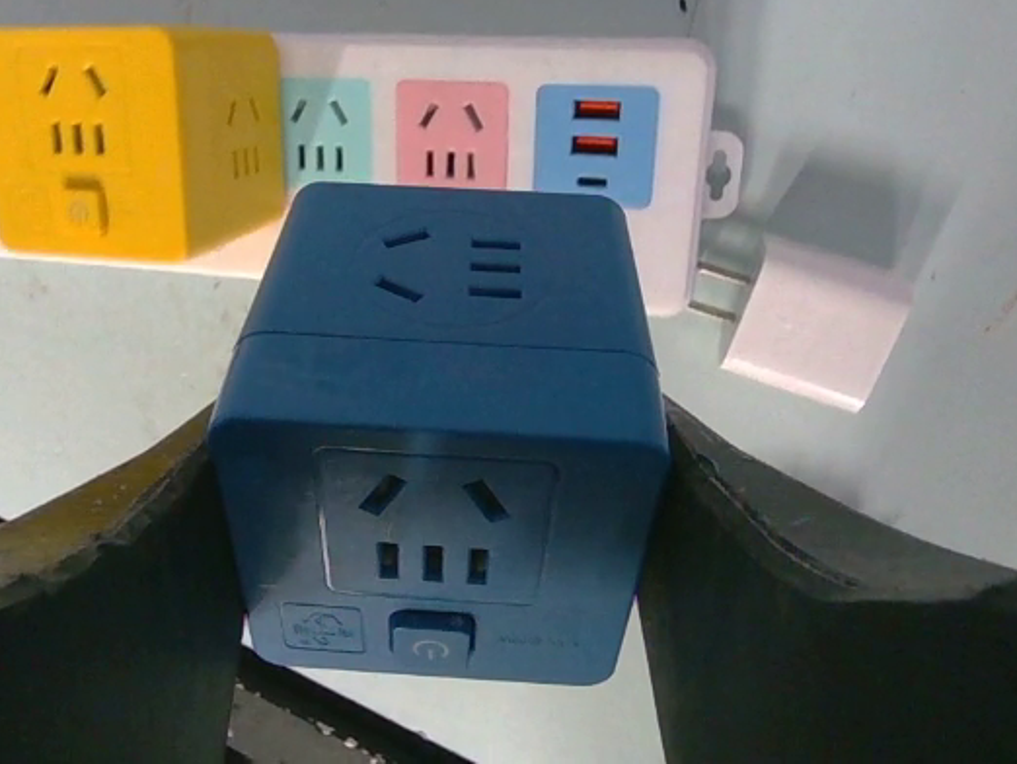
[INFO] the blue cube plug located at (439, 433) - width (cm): 5.5
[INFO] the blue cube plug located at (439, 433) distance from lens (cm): 10.0
